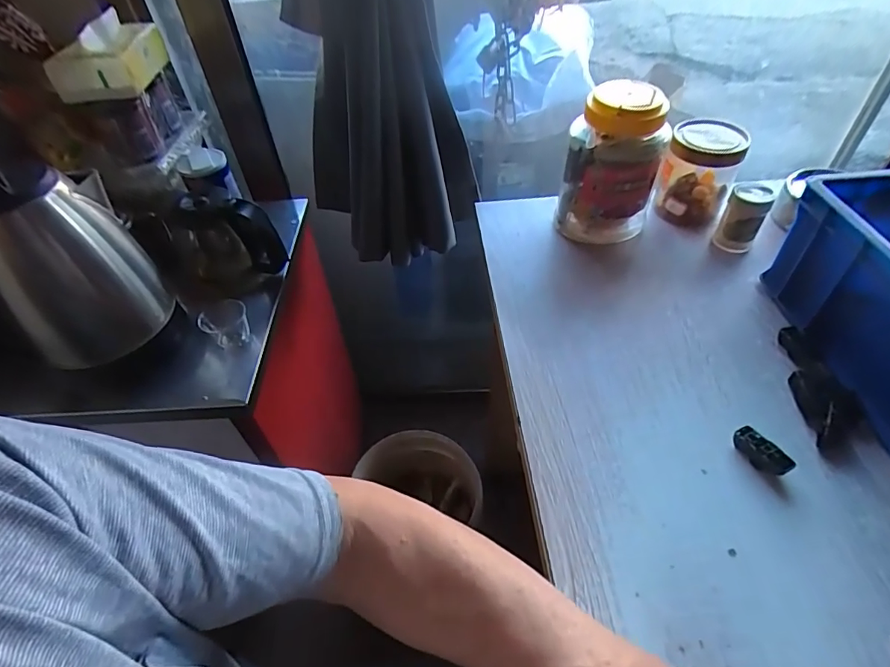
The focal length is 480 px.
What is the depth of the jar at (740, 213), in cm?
59.2
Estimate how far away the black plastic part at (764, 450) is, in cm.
41.1
